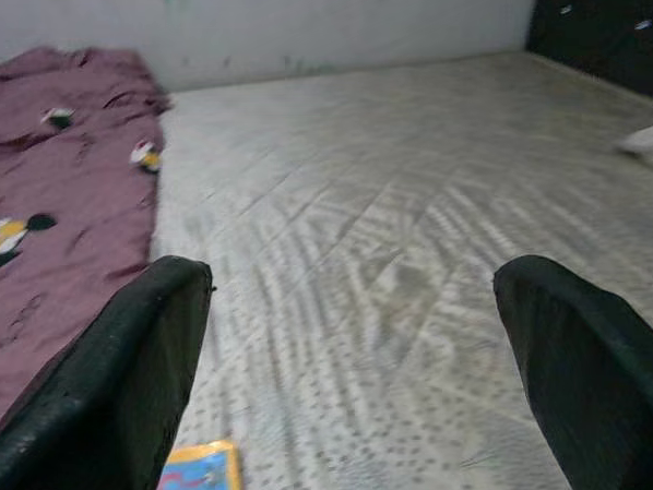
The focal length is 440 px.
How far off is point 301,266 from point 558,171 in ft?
1.860

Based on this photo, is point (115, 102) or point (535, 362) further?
point (115, 102)

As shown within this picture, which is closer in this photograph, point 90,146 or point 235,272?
point 235,272

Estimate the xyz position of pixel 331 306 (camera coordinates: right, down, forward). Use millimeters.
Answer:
(7, 82, 599)

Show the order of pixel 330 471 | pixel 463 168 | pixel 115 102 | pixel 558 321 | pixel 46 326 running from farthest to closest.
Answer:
pixel 115 102 → pixel 463 168 → pixel 46 326 → pixel 330 471 → pixel 558 321

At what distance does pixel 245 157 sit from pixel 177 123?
0.276 meters

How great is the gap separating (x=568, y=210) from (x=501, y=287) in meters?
0.772

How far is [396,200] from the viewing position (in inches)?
31.75

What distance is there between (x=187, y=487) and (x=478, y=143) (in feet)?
2.848

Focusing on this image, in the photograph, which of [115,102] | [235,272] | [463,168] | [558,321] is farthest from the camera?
[115,102]

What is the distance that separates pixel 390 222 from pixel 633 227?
0.395 metres

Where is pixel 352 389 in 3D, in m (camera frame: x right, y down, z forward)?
(0.029, 0.160, 0.496)

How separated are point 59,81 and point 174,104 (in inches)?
10.62

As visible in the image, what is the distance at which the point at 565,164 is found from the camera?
904 millimetres

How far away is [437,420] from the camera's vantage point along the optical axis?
0.463m

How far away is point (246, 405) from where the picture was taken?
0.481 meters

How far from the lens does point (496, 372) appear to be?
1.677 ft

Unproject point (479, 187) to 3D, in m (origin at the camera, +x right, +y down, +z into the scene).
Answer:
(0.288, -0.108, 0.837)

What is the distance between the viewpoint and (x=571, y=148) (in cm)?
96.2

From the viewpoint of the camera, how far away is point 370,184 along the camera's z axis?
0.850 m

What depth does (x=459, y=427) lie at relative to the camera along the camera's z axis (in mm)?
458

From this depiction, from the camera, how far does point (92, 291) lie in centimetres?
59.5

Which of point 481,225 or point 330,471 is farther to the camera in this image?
point 481,225
